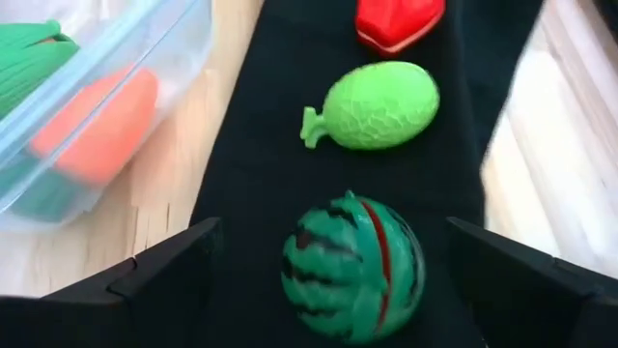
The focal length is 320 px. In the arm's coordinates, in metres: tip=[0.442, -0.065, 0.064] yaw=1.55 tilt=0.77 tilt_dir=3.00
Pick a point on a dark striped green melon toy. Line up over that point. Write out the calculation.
Dark striped green melon toy: at (352, 274)
Spot straight below the gripper: (327, 242)
Gap right in the image ≈ 0.009 m
Gap up in the image ≈ -0.013 m
Image right, in the arm's axes = (cos(yaw), sin(yaw)) = (cos(1.55), sin(1.55)) = (0.021, 1.000)
Image up, in the arm's axes = (-sin(yaw), cos(yaw)) = (-1.000, 0.021)
Move = gap right · image right + gap up · image up = 0.009 · (0.021, 1.000) + (-0.013) · (-1.000, 0.021) = (0.013, 0.009) m
Goal = tip + move = (0.442, -0.065) + (0.013, 0.009) = (0.455, -0.056) m
Distance to move = √(0.013² + 0.009²) = 0.016 m
Lined up to begin with (within 0.02 m)? 0.016 < 0.02, so yes
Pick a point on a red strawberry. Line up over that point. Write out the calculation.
Red strawberry: at (393, 20)
Spot straight below the gripper: (327, 242)
Gap right in the image ≈ 0.049 m
Gap up in the image ≈ 0.148 m
Image right, in the arm's axes = (cos(yaw), sin(yaw)) = (cos(1.55), sin(1.55)) = (0.021, 1.000)
Image up, in the arm's axes = (-sin(yaw), cos(yaw)) = (-1.000, 0.021)
Move = gap right · image right + gap up · image up = 0.049 · (0.021, 1.000) + 0.148 · (-1.000, 0.021) = (-0.147, 0.052) m
Goal = tip + move = (0.442, -0.065) + (-0.147, 0.052) = (0.295, -0.013) m
Distance to move = √((-0.147)² + 0.052²) = 0.156 m
Lined up to begin with (within 0.02 m)? 0.156 ≥ 0.02, so no
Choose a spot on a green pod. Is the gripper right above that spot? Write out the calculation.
Green pod: at (382, 100)
Spot straight below the gripper: (327, 242)
Gap right in the image ≈ 0.033 m
Gap up in the image ≈ 0.079 m
Image right, in the arm's axes = (cos(yaw), sin(yaw)) = (cos(1.55), sin(1.55)) = (0.021, 1.000)
Image up, in the arm's axes = (-sin(yaw), cos(yaw)) = (-1.000, 0.021)
Move = gap right · image right + gap up · image up = 0.033 · (0.021, 1.000) + 0.079 · (-1.000, 0.021) = (-0.078, 0.035) m
Goal = tip + move = (0.442, -0.065) + (-0.078, 0.035) = (0.364, -0.030) m
Distance to move = √((-0.078)² + 0.035²) = 0.085 m
Lined up (within 0.02 m)? 0.085 ≥ 0.02, so no
